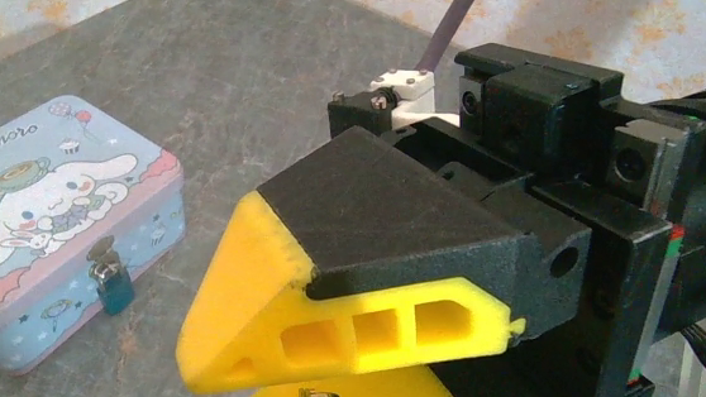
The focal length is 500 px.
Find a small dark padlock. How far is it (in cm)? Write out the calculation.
Position in the image: (110, 274)
Edges: (96, 281), (126, 269)
Size in the image = sqrt((126 - 96)^2 + (281 - 269)^2) = 32 px
Actual size: about 2.2 cm
Depth = focal length * actual size / size in the image = 500 * 2.2 / 32 = 34.4 cm
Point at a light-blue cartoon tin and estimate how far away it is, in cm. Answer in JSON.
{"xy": [6, 218], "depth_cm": 31.1}
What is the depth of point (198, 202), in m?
0.437
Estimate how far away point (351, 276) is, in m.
0.080
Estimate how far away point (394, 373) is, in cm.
12.9
